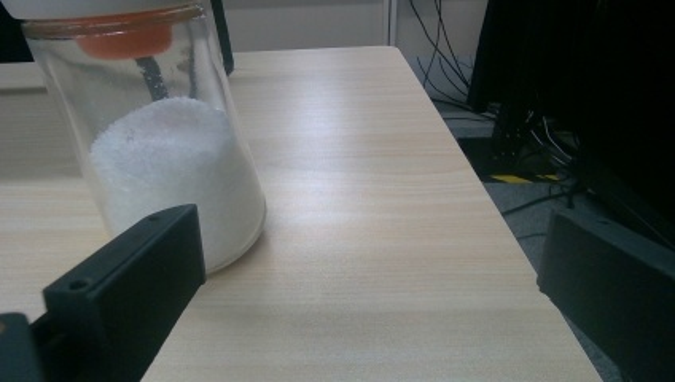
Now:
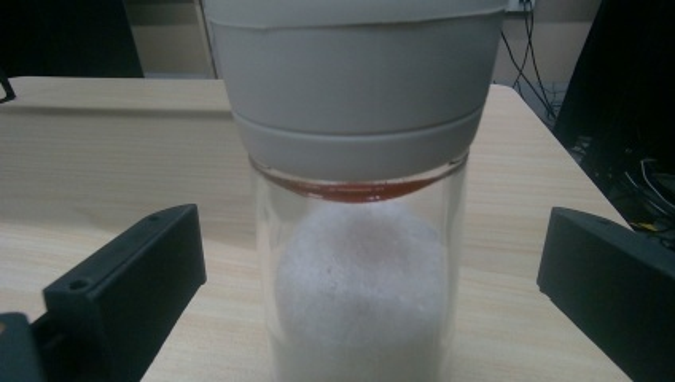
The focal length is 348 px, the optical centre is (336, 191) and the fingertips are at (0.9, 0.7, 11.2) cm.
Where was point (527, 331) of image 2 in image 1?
[383, 204]
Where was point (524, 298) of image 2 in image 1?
[385, 185]
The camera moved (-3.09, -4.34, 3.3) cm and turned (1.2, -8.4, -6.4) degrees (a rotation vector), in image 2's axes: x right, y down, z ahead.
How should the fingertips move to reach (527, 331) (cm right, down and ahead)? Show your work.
In image 1: (383, 204)
Lens distortion: small
With the camera's turn undone = (383, 204) rotated by (-1.2, 8.4, 6.4) degrees = (434, 220)
Disparity in y = 220 - 331 = -111 px
Pixels from centre = 220 - 191 = 29 px
Depth = (focal length * move down - pixels from centre * move ahead) / disparity = (348 * (-4.34) - 29 * 3.3) / (-111) = (-1510.32 - 95.7) / (-111) = -1606.02 / (-111) = 14.5 cm
Right of the camera = (x - centre x) * depth / focal length = (527 - 336) * 14.5 / 348 = 8.0 cm
Down from the camera = (y - centre y) * depth / focal length = (331 - 191) * 14.5 / 348 = 5.8 cm
From the fingertips = (right, down, depth) - fingertips = (8.0, 5.8, 14.5) - (0.9, 0.7, 11.2) = (7.1, 5.1, 3.3) cm
Would the fingertips close on that exact spot? no
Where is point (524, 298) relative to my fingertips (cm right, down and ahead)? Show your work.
In image 1: (385, 185)
Lens distortion: small
With the camera's turn undone = (385, 185) rotated by (-1.2, 8.4, 6.4) degrees = (438, 201)
Disparity in y = 201 - 298 = -97 px
Pixels from centre = 201 - 191 = 10 px
Depth = (focal length * move down - pixels from centre * move ahead) / disparity = (348 * (-4.34) - 10 * 3.3) / (-97) = (-1510.32 - 33) / (-97) = -1543.32 / (-97) = 15.9 cm
Right of the camera ~ 8.7 cm
Down from the camera ~ 5.0 cm
From the fingertips = (right, down, depth) - fingertips = (8.7, 5.0, 15.9) - (0.9, 0.7, 11.2) = (7.8, 4.3, 4.7) cm
Would the fingertips close on that exact spot? no
